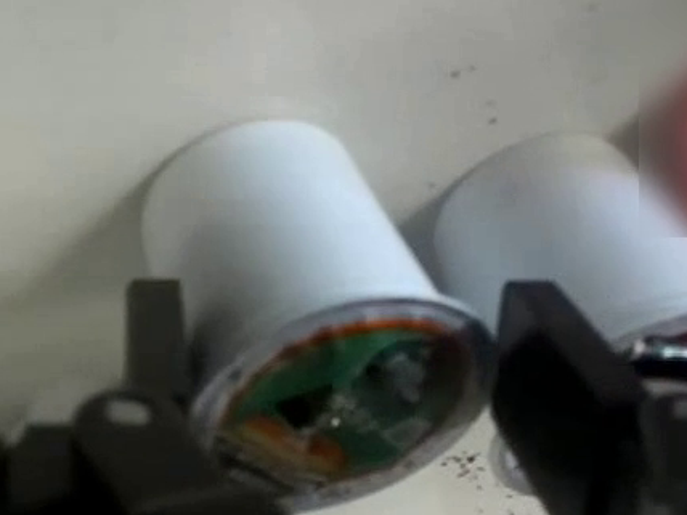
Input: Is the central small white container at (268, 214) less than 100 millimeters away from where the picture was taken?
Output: nope
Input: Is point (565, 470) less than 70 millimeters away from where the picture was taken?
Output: nope
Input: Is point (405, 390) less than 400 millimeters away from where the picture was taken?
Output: yep
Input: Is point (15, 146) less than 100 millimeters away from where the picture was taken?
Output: nope
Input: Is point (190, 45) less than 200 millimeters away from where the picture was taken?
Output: yep
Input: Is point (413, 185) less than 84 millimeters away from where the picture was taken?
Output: nope
